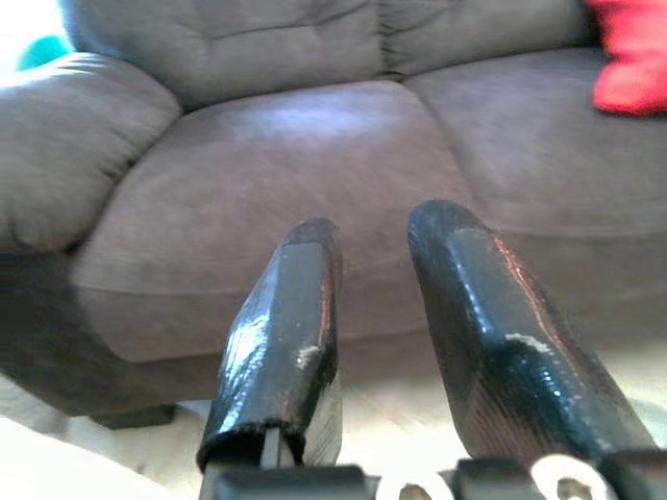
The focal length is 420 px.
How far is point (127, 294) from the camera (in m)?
0.51
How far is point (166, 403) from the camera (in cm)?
71.8
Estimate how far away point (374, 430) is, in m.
0.71
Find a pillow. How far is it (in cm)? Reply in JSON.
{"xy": [631, 88], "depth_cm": 53.4}
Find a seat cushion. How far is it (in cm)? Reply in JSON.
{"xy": [350, 153], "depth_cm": 55.5}
